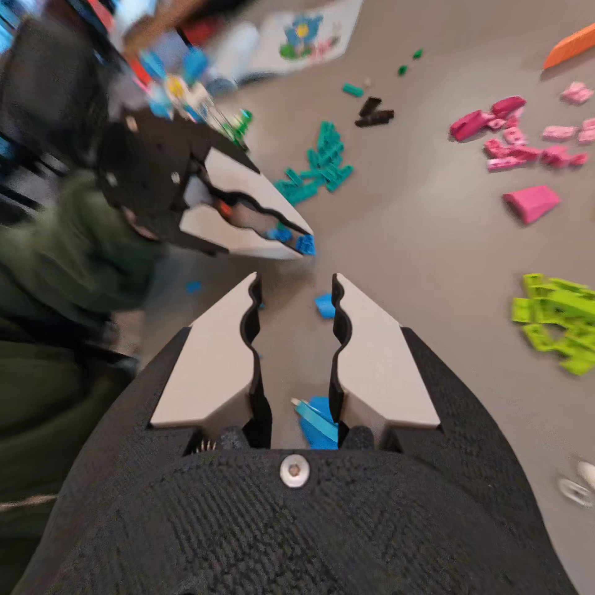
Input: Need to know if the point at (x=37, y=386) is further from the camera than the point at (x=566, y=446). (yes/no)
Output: Yes.
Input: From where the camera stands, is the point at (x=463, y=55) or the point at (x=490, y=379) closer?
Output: point at (x=490, y=379)
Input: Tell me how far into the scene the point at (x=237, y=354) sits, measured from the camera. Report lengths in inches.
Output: 3.2
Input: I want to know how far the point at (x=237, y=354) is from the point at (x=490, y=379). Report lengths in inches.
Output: 6.5
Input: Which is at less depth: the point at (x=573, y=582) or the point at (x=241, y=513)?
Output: point at (x=241, y=513)
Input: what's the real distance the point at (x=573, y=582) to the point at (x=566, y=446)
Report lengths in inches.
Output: 2.3
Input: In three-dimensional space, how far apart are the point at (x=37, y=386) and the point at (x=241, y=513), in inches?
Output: 13.8
